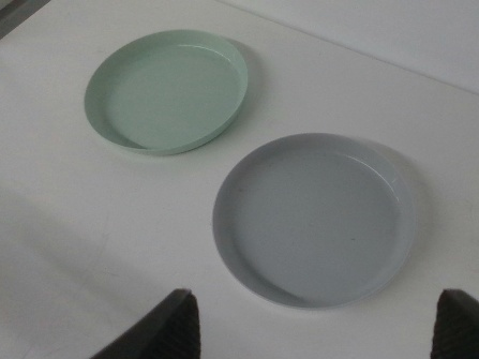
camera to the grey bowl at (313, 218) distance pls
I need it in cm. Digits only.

45.1

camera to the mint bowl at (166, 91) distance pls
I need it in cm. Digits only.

56.3

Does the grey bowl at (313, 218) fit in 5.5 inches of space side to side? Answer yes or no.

No

